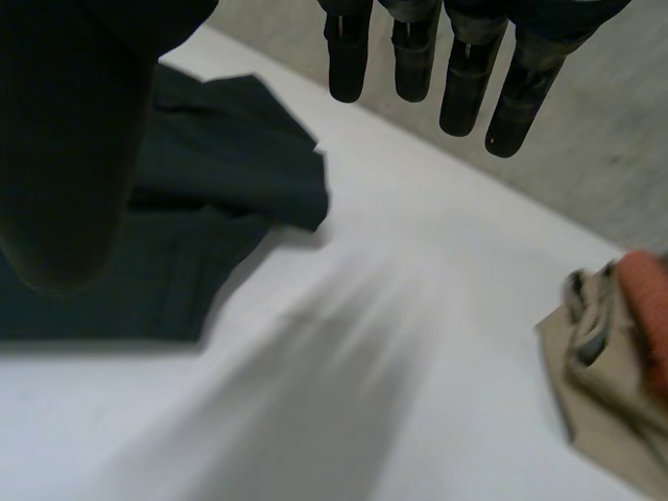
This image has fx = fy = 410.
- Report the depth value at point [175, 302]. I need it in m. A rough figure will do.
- It's 0.25 meters away.
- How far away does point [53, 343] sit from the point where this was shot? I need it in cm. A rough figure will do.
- Roughly 21 centimeters from the viewpoint.
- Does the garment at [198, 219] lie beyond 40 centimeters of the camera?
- No.
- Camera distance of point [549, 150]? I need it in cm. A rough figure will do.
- About 62 centimeters.
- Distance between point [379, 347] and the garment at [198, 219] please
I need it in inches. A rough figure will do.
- Around 6 inches, point to point.
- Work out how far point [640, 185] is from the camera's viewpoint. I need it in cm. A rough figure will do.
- It's roughly 58 centimeters from the lens.
